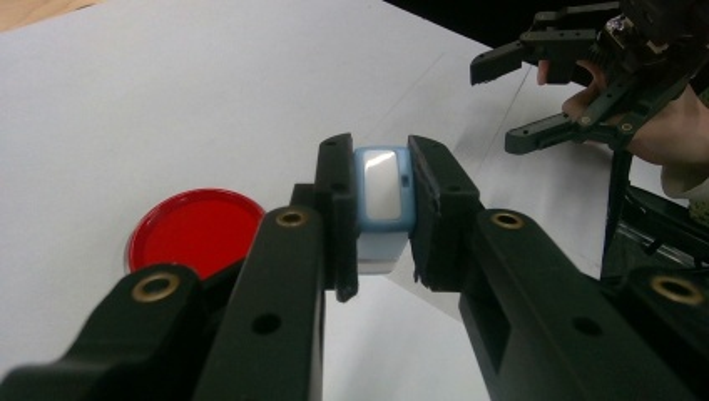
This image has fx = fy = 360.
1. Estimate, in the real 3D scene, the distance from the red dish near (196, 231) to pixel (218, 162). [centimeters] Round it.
Approximately 7 centimeters.
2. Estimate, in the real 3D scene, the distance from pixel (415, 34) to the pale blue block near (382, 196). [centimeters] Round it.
Approximately 38 centimeters.
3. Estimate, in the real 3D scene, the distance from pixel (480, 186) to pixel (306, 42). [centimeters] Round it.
Approximately 23 centimeters.
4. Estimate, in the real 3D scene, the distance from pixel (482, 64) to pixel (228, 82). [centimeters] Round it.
Approximately 21 centimeters.
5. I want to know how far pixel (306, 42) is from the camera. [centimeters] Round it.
Approximately 37 centimeters.
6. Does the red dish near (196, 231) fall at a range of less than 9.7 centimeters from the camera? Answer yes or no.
No.
